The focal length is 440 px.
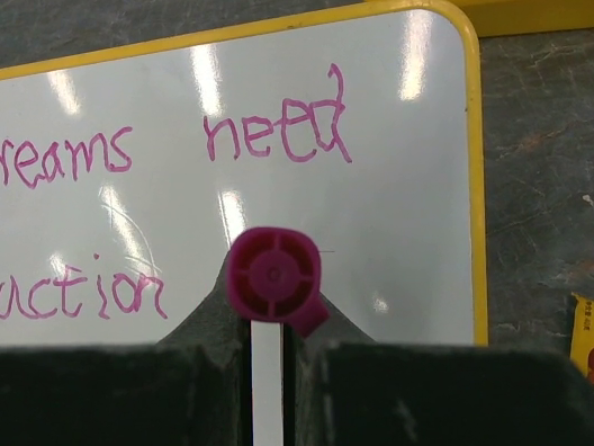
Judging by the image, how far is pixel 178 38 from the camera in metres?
0.201

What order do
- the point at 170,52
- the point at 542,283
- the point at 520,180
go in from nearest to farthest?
the point at 170,52
the point at 542,283
the point at 520,180

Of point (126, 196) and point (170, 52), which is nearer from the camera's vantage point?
point (170, 52)

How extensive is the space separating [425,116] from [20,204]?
220 millimetres

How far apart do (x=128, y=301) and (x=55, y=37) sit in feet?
1.421

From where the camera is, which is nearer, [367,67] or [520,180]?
[367,67]

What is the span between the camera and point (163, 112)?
0.692 feet

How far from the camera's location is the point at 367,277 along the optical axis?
0.206 m

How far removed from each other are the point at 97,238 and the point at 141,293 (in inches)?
1.51

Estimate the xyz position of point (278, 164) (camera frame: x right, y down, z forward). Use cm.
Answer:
(-0.9, -2.7, 20.5)

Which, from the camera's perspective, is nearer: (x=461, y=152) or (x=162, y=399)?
(x=162, y=399)

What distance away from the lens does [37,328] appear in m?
0.254

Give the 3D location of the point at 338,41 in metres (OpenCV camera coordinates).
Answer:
(0.018, -0.078, 0.188)

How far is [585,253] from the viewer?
0.298m

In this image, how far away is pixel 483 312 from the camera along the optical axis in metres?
0.199

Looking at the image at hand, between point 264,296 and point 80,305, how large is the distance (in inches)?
8.31

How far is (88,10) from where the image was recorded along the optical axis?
0.516 meters

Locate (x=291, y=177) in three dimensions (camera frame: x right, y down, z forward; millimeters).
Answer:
(-3, -21, 205)

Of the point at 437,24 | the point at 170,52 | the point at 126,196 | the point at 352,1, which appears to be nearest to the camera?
the point at 437,24

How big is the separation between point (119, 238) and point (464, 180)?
0.172 metres

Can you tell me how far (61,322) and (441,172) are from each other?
8.75 inches

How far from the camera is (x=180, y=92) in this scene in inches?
8.16

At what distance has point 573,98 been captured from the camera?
13.44 inches
